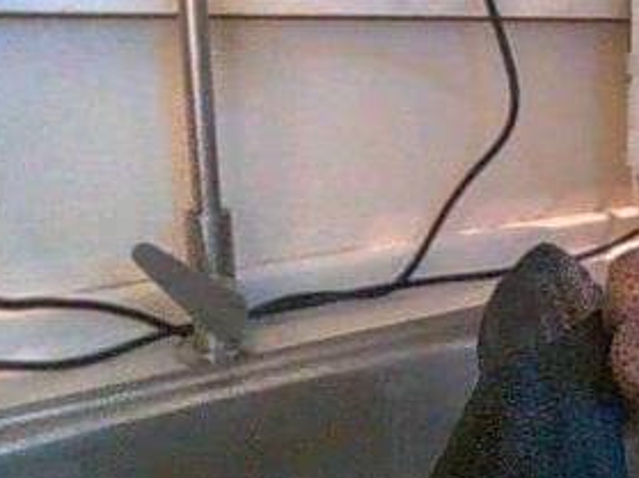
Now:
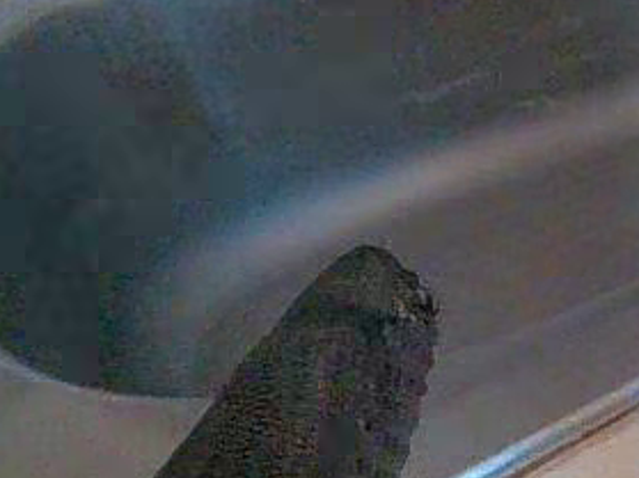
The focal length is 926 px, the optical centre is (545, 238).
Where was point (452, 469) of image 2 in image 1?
out of view
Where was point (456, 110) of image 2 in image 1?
out of view
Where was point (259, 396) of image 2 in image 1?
on the gripper
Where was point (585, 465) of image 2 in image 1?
out of view
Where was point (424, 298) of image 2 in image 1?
on the gripper
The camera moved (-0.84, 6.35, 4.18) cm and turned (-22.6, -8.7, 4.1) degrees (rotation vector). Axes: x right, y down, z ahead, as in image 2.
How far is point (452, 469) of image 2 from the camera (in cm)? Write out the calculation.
Same point in image 1: out of view, so can't triangulate
Depth by eye ≈ 14.7 cm
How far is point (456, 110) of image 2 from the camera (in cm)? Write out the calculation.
Same point in image 1: out of view, so can't triangulate
Depth by eye ≈ 55.2 cm
